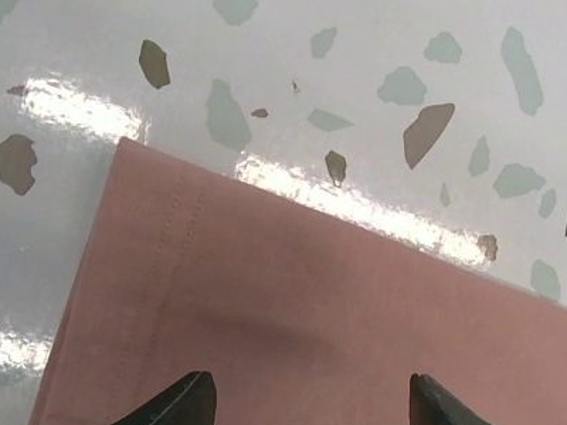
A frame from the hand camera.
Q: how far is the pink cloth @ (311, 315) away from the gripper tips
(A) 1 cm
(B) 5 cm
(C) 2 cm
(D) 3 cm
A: (B)
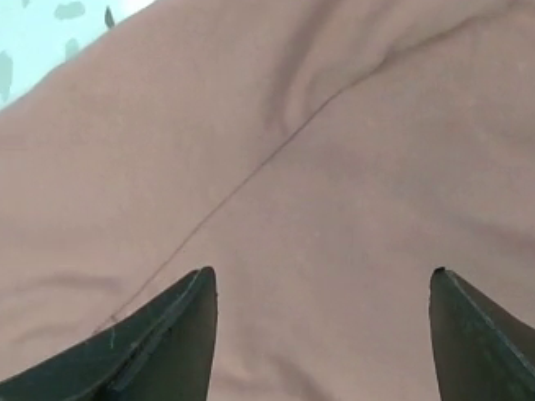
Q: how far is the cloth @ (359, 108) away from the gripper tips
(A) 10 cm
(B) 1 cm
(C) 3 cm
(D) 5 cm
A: (A)
